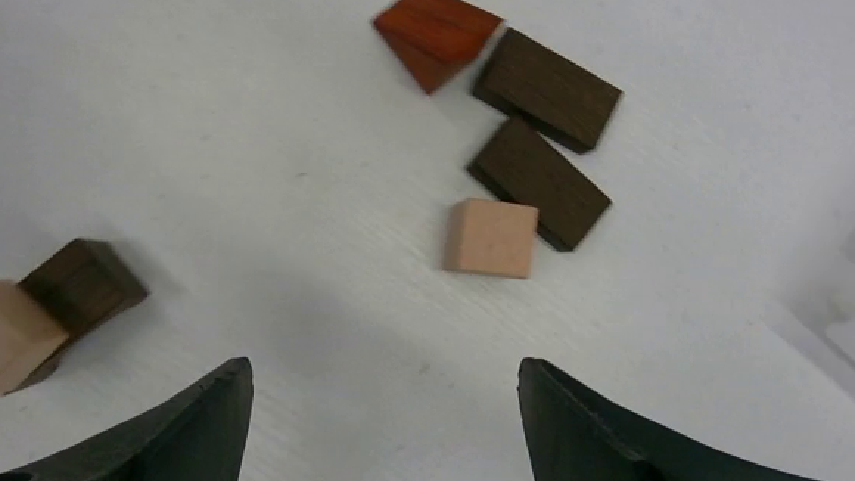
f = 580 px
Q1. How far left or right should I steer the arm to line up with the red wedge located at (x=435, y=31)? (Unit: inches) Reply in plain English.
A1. The left/right displacement of the red wedge located at (x=435, y=31) relative to the tool tip is 0.7 inches right.

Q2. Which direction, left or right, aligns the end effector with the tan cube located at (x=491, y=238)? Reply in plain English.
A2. The tan cube located at (x=491, y=238) is positioned to the gripper's right.

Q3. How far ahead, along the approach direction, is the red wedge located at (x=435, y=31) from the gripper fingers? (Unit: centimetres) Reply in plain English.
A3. The along-axis distance from the fingertips to the red wedge located at (x=435, y=31) works out to 14.3 centimetres.

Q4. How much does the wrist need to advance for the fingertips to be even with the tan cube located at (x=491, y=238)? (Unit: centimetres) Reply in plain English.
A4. Moving straight along its axis, the tool tip reaches the level of the tan cube located at (x=491, y=238) after 8.1 centimetres.

